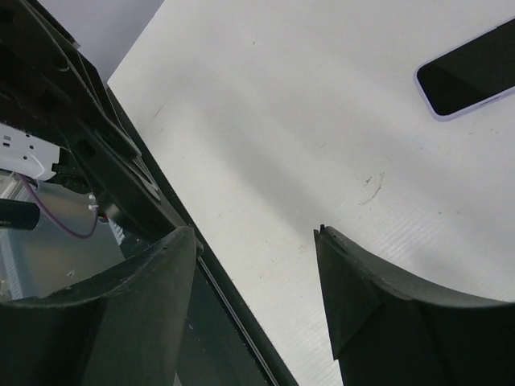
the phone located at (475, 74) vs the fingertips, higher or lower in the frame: Higher.
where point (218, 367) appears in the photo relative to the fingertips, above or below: Below.
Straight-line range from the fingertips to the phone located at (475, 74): 336 mm.
